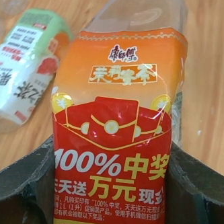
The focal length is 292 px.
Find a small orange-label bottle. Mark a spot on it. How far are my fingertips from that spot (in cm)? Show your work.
Where the fingertips would meet: pixel (110, 132), depth ≈ 14.9 cm
Small orange-label bottle: pixel (119, 89), depth ≈ 9.9 cm
Forward = object depth - fingertip depth = 9.9 - 14.9 = -5.0 cm
Right of the fingertips ≈ 0.3 cm
Down from the fingertips ≈ -2.1 cm
Distance = √(forward² + right² + down²) = √((-5.0)² + 0.3² + (-2.1)²) = 5.4 cm
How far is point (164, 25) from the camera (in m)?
0.11
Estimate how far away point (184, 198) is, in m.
0.08
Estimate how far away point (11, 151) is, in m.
0.42
